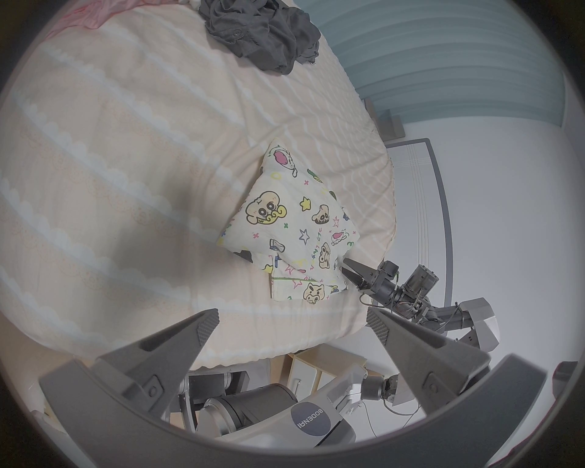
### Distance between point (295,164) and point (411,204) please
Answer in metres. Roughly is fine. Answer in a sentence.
Point (411,204) lies at a distance from point (295,164) of about 1.07 m.

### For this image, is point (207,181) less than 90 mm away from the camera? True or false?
false

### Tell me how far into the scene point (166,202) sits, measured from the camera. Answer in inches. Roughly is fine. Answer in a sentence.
Point (166,202) lies at roughly 5 in from the camera.

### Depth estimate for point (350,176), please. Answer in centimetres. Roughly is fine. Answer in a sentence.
Seen from the camera, point (350,176) lies at a depth of 52 cm.

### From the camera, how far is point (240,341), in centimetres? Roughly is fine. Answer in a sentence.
Relative to the camera, point (240,341) sits at a depth of 20 cm.

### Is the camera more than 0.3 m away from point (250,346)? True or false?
false

